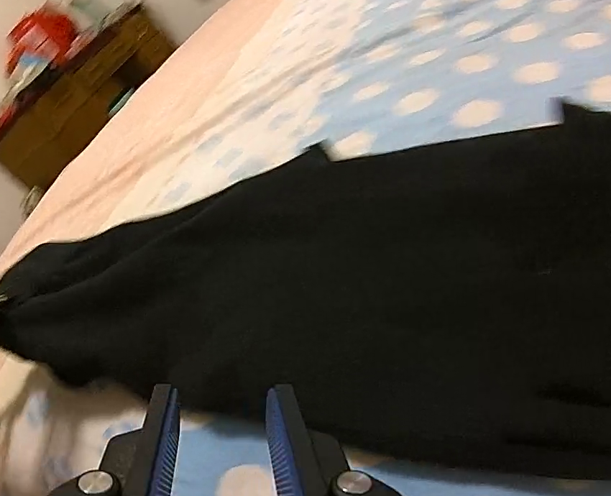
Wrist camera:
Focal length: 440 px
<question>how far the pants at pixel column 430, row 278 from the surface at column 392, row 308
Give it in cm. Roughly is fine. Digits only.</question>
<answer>2</answer>
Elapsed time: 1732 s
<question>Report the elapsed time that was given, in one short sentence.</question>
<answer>The elapsed time is 1732 s.</answer>
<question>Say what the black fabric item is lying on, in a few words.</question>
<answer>A bed with a polka-dot sheet</answer>
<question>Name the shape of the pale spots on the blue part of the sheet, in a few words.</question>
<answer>Round or oval dots</answer>
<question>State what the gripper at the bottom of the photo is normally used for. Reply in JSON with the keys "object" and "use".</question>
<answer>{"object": "gripper", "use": "grasping and holding objects"}</answer>
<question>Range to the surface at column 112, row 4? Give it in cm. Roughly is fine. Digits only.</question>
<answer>227</answer>
